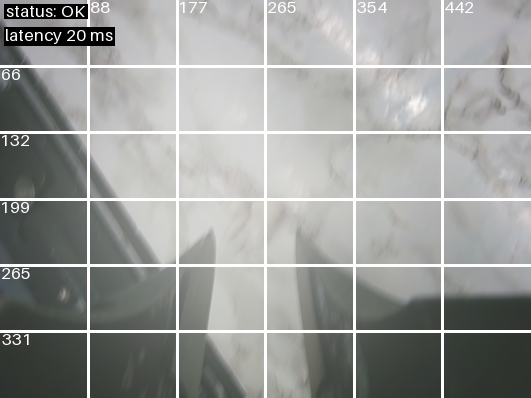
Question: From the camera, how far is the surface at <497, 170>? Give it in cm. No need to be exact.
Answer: 16 centimeters.

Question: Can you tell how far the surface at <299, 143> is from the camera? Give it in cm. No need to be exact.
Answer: 19 centimeters.

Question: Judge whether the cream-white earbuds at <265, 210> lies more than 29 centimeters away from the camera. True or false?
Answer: False.

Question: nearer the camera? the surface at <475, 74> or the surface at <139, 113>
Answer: The surface at <475, 74>.

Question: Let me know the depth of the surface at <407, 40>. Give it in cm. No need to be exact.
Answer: 17 centimeters.

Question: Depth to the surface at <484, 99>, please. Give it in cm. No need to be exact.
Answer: 15 centimeters.

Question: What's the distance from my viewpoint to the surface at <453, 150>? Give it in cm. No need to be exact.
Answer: 16 centimeters.

